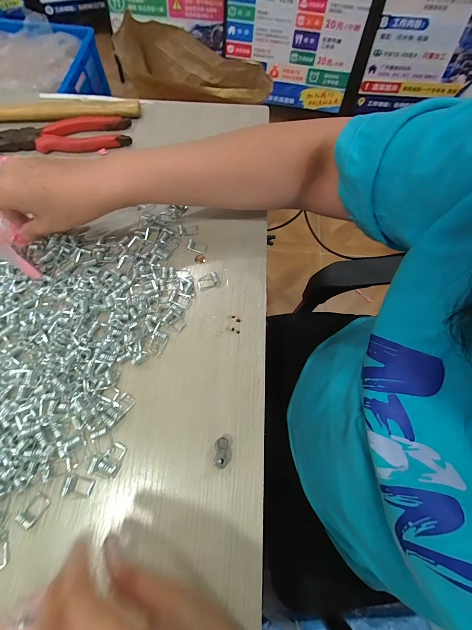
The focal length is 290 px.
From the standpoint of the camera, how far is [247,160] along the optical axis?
0.864 feet

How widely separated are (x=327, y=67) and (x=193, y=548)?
1739 mm

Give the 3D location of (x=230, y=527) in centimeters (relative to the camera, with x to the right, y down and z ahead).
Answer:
(-0.5, 17.0, 23.2)

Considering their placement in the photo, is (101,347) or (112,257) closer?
(101,347)

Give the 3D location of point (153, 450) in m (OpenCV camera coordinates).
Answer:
(-0.072, 0.119, 0.254)

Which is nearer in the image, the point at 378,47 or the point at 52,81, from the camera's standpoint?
the point at 52,81

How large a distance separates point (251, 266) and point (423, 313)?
17.1 centimetres

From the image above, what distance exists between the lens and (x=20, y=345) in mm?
273

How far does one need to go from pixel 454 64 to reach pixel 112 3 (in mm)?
1591

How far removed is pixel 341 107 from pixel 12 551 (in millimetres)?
1816

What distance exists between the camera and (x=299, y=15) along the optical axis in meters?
1.179

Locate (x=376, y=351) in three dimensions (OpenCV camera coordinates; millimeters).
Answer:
(114, 30, 236)

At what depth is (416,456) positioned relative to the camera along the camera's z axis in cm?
20.9

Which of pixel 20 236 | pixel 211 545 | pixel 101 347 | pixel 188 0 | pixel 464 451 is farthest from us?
pixel 188 0

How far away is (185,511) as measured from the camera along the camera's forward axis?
0.779 feet

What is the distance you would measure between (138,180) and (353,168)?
0.186 meters

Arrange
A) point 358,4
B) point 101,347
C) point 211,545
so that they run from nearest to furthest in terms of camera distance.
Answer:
point 211,545
point 101,347
point 358,4

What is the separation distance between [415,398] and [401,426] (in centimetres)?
2.4

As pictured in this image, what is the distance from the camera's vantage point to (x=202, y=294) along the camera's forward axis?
0.307m

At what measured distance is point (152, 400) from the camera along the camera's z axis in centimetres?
26.9

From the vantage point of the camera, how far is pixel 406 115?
22.6 cm

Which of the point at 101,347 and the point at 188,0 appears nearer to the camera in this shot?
the point at 101,347

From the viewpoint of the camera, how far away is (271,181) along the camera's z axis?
0.922ft
